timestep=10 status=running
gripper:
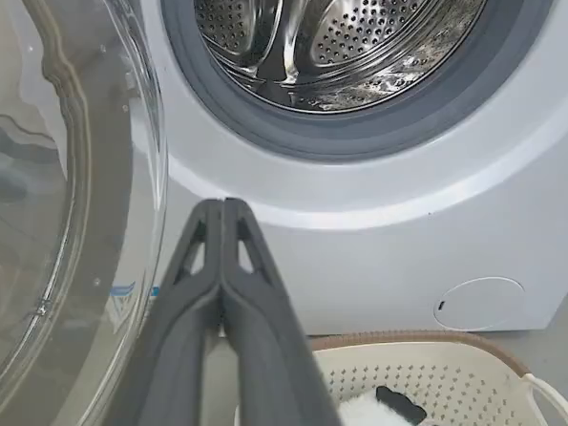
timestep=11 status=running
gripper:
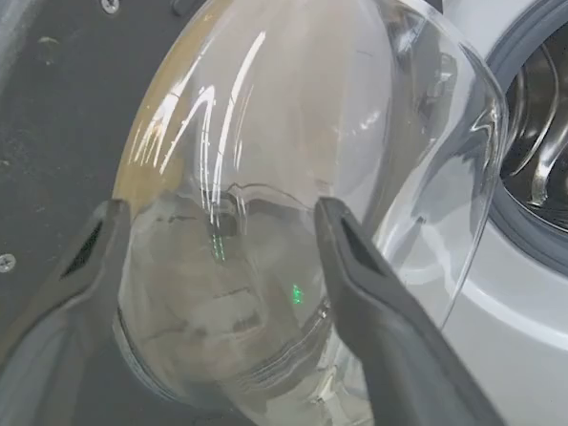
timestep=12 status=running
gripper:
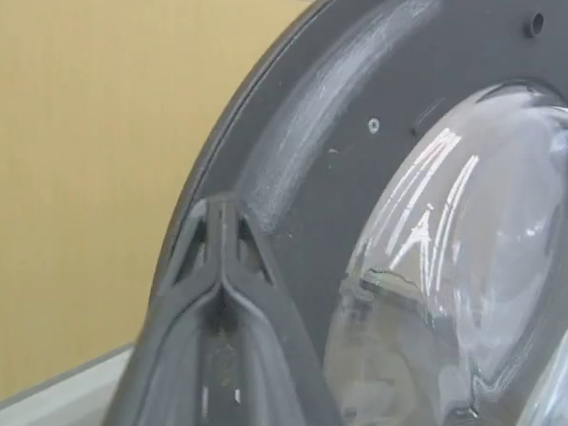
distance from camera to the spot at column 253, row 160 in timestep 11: 21.0 cm
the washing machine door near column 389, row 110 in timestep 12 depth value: 23.2 cm
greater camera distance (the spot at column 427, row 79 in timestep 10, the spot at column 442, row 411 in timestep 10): The spot at column 442, row 411 in timestep 10
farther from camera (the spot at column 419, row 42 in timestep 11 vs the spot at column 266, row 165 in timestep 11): The spot at column 419, row 42 in timestep 11
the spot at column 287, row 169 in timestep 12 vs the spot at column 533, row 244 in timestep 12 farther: The spot at column 533, row 244 in timestep 12
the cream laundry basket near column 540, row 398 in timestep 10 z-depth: 50.4 cm
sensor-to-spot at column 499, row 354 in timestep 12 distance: 26.3 cm
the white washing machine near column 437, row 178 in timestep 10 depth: 52.4 cm
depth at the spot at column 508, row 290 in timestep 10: 62.8 cm
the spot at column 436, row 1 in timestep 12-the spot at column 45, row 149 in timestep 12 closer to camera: The spot at column 436, row 1 in timestep 12
